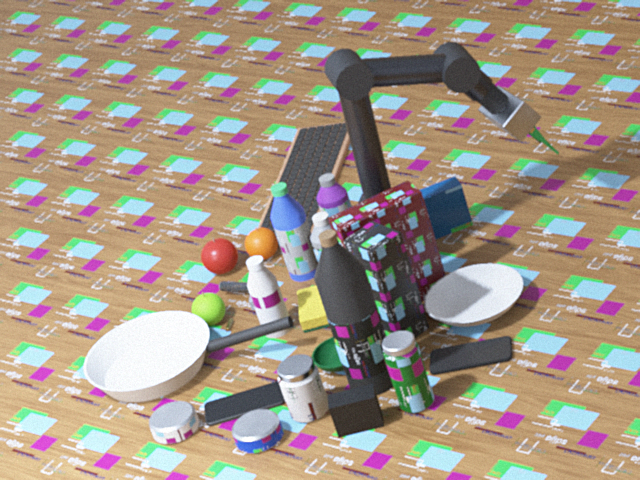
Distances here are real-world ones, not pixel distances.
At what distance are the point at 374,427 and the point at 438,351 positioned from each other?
21.1 centimetres

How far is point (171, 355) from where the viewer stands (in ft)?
13.328

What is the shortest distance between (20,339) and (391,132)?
2.917ft

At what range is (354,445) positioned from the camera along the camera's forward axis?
144.94 inches

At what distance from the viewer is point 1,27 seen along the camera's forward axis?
558.0 cm

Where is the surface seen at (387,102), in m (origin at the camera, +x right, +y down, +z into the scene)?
(0.144, -0.292, 4.673)

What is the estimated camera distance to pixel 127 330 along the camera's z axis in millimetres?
4120

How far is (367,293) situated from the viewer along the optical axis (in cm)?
370.1

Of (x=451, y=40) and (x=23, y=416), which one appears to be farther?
(x=451, y=40)

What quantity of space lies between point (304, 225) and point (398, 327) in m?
0.351

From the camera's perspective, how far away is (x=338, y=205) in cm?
420.5

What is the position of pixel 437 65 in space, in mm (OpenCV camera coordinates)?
(209, -310, 3906)

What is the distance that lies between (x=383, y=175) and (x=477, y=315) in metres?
0.308

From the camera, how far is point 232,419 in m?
3.838

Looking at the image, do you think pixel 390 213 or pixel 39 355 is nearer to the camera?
pixel 390 213

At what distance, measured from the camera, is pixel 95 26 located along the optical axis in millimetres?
5424

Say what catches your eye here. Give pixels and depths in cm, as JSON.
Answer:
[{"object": "pan", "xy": [160, 353], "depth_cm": 407.8}, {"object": "phone", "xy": [243, 403], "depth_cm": 386.0}]

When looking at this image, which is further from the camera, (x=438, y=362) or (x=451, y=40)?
(x=451, y=40)
